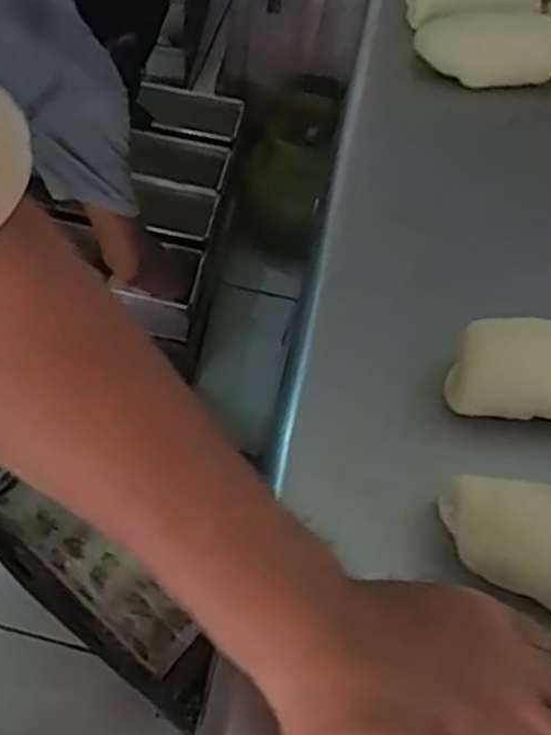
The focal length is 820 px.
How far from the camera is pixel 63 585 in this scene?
1232 millimetres

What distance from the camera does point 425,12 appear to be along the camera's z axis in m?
0.694

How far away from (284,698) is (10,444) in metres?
0.136

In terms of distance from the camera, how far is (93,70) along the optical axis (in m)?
0.955

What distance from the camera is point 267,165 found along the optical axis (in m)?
1.746

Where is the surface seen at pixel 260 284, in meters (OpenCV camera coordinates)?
(-0.037, -0.183, 1.829)

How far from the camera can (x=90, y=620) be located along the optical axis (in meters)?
1.212

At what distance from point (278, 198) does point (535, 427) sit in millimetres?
1347

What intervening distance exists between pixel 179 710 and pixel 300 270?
0.960 metres

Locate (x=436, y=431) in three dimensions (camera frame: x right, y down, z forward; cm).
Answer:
(8.7, 3.6, 45.5)

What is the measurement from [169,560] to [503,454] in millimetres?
221

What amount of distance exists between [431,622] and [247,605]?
0.246ft

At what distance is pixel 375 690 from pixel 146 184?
54.34 inches

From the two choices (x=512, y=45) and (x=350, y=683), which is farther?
(x=512, y=45)

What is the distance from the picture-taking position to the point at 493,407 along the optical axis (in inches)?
17.71

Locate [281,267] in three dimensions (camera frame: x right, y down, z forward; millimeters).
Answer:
(9, -217, 1795)

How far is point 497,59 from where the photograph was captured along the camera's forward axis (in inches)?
25.80

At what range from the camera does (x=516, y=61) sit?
0.655 metres

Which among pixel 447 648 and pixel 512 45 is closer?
pixel 447 648

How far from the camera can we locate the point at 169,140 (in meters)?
1.713
